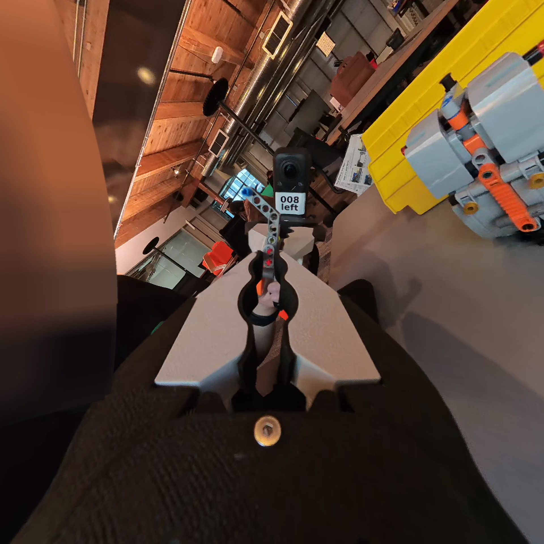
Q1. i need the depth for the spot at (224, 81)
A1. Around 232.3cm

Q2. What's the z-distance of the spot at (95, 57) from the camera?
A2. Around 228.3cm

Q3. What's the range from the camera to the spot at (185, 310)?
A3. Around 8.9cm

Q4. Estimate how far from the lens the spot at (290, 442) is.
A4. Around 4.8cm

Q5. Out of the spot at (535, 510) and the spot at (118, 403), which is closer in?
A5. The spot at (118, 403)

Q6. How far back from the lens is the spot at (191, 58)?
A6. Around 411.2cm

